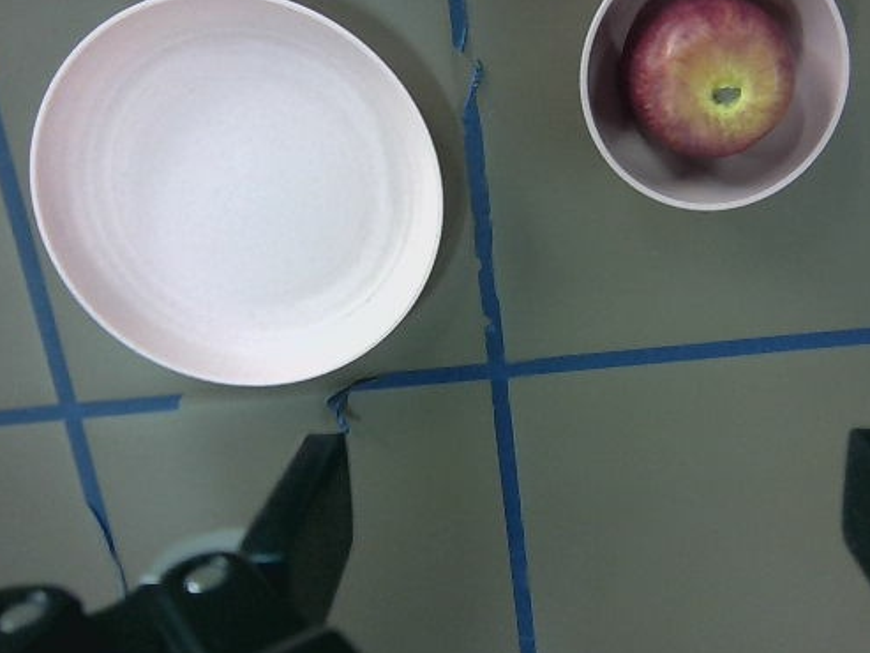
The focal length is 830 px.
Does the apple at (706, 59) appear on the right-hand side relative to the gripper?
yes
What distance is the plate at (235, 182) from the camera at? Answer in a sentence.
It's about 17 inches away.
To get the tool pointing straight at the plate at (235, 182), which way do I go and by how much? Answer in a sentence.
Adjust 7 inches left and 1 inch up.
